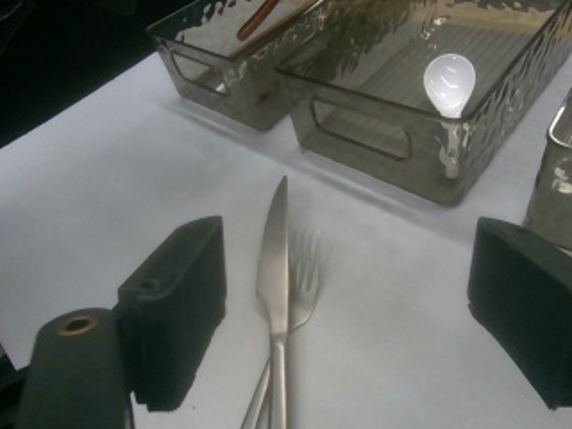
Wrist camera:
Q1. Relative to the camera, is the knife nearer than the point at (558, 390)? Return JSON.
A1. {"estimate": false}

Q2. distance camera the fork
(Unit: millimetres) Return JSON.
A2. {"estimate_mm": 253}

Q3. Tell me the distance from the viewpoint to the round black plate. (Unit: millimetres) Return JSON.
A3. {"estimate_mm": null}

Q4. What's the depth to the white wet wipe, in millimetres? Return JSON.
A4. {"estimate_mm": null}

